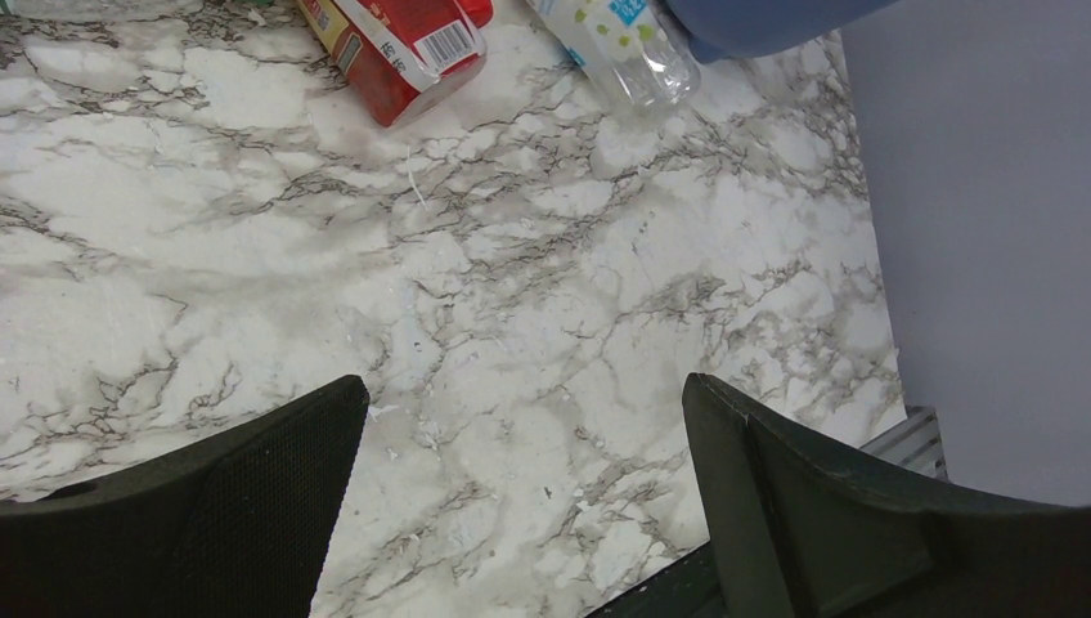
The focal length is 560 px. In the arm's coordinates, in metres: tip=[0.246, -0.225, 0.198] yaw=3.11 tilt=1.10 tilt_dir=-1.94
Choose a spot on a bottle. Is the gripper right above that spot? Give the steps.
Bottle: at (631, 54)
Spot straight below the gripper: (346, 384)
Offset right in the picture ≈ 0.165 m
Offset up in the picture ≈ 0.223 m
Picture right, in the arm's axes = (cos(yaw), sin(yaw)) = (cos(3.11), sin(3.11)) = (-1.000, 0.032)
Picture up, in the arm's axes = (-sin(yaw), cos(yaw)) = (-0.032, -1.000)
Move = offset right × picture right + offset up × picture up = 0.165 × (-1.000, 0.032) + 0.223 × (-0.032, -1.000) = (-0.172, -0.218) m
Target = tip + move = (0.246, -0.225) + (-0.172, -0.218) = (0.074, -0.443) m
Distance to move = √((-0.172)² + (-0.218)²) = 0.278 m
Lined up (within 0.02 m)? 0.278 ≥ 0.02, so no
